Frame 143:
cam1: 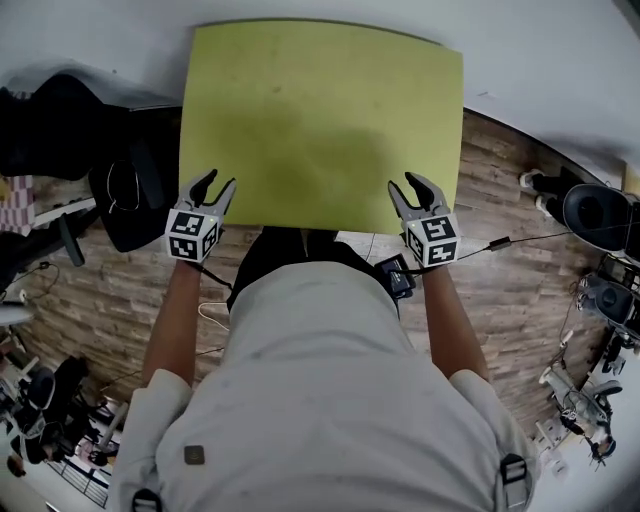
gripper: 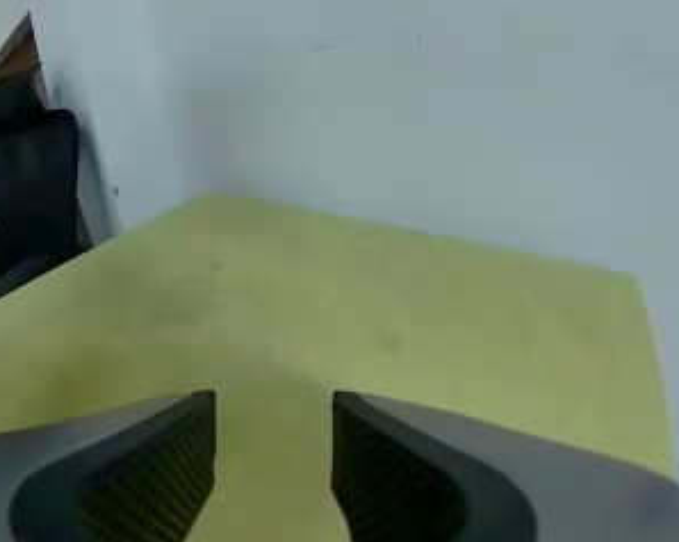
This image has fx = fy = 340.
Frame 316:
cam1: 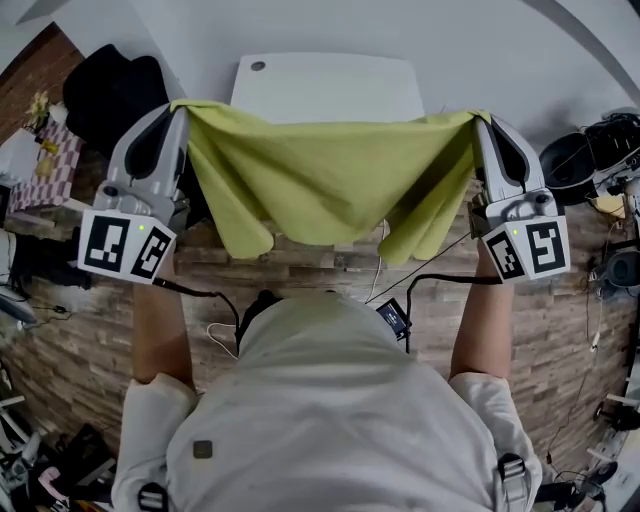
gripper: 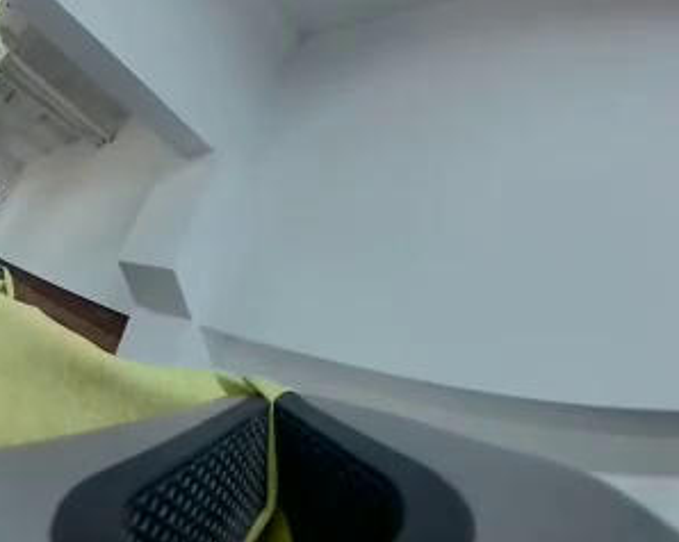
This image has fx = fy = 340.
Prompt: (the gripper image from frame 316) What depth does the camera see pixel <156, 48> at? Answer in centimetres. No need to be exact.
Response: about 96 cm

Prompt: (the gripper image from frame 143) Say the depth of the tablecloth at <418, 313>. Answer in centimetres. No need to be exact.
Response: about 38 cm

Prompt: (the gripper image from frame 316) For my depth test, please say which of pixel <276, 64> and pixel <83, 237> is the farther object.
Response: pixel <83, 237>

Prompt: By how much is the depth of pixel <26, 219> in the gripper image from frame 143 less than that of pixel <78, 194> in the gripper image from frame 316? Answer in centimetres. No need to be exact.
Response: 168 cm

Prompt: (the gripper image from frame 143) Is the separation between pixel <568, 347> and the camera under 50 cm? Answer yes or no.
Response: yes

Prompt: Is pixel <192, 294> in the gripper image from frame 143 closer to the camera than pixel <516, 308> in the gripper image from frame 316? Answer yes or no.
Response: yes

